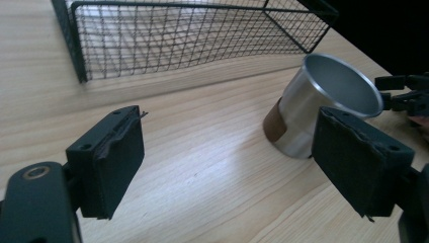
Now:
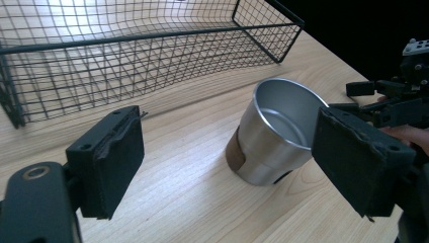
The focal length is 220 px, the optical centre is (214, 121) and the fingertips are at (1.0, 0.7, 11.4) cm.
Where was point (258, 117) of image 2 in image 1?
[308, 85]
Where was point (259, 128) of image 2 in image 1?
[308, 94]
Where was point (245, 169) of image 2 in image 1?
[284, 139]
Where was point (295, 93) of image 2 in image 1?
[339, 71]
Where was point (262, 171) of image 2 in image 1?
[302, 140]
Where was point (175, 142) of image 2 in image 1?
[217, 111]
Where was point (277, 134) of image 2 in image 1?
[327, 98]
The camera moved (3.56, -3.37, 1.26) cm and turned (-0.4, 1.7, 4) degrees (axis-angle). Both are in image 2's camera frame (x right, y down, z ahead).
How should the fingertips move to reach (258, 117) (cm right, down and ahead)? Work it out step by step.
Same point in image 1: (308, 85)
Lens distortion: small
Without the rotation = (308, 85) rotated by (0.4, -1.7, -4) degrees = (298, 78)
Disparity in x = 298 - 258 = 40 px
Pixels from centre = 298 - 214 = 84 px
Depth = (focal length * move right - pixels from centre * move ahead) / disparity = (220 * 3.56 - 84 * 1.26) / 40 = (783.2 - 105.84) / 40 = 677.36 / 40 = 16.9 cm
Right of the camera = (x - centre x) * depth / focal length = (258 - 214) * 16.9 / 220 = 3.4 cm
Down from the camera = (y - centre y) * depth / focal length = (117 - 121) * 16.9 / 220 = -0.3 cm
Offset = (right, down, depth) - fingertips = (3.4, -0.3, 16.9) - (1.0, 0.7, 11.4) = (2.4, -1.0, 5.5) cm
If I closed now, would that point be between the fingertips? no
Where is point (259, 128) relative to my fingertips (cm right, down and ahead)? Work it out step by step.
Same point in image 1: (308, 94)
Lens distortion: small
Without the rotation = (308, 94) rotated by (0.4, -1.7, -4) degrees = (298, 87)
Disparity in y = 87 - 128 = -41 px
Pixels from centre = 87 - 121 = -34 px
Depth = (focal length * move down - pixels from centre * move ahead) / disparity = (220 * (-3.37) - (-34) * 1.26) / (-41) = (-741.4 - (-42.84)) / (-41) = -698.56 / (-41) = 17.0 cm
Right of the camera = (x - centre x) * depth / focal length = (259 - 214) * 17.0 / 220 = 3.5 cm
Down from the camera = (y - centre y) * depth / focal length = (128 - 121) * 17.0 / 220 = 0.5 cm
Offset = (right, down, depth) - fingertips = (3.5, 0.5, 17.0) - (1.0, 0.7, 11.4) = (2.5, -0.2, 5.6) cm
If I closed now, would that point be between the fingertips? no
